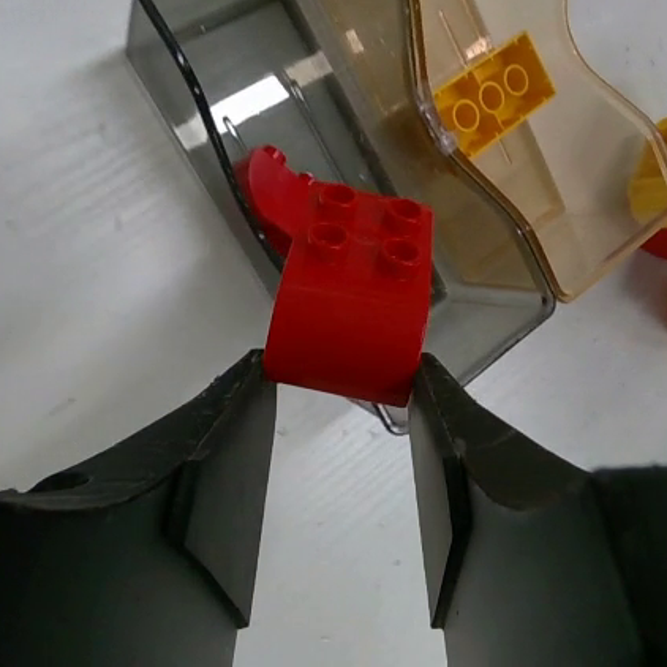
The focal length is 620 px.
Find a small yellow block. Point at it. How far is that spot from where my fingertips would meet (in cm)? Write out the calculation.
Where the fingertips would meet: at (339, 363), depth ~ 14.9 cm
Small yellow block: at (504, 86), depth ~ 26.2 cm
Forward = object depth - fingertip depth = 26.2 - 14.9 = 11.3 cm
Right of the fingertips ~ 6.6 cm
Down from the fingertips ~ -10.6 cm
Distance = sqrt(forward**2 + right**2 + down**2) = sqrt(11.3**2 + 6.6**2 + (-10.6)**2) = 16.8 cm
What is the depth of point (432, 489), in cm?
9.4
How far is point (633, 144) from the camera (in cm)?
25.8
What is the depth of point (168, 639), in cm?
7.3
